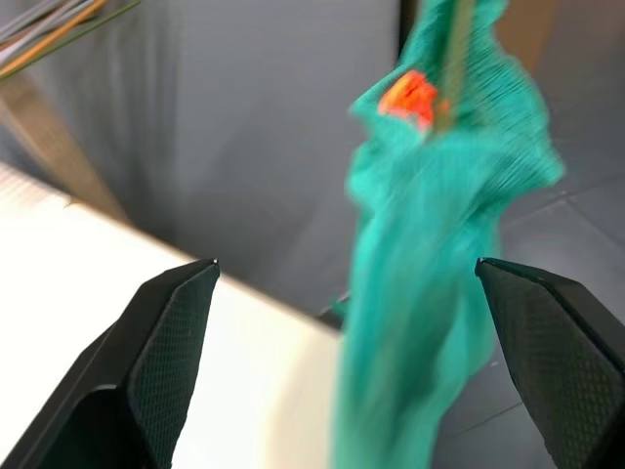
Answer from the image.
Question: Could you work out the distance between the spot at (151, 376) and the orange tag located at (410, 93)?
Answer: Roughly 0.113 m.

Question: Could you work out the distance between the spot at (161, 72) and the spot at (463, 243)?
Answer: Roughly 0.551 m.

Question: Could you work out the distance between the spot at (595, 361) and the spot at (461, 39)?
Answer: Roughly 0.102 m.

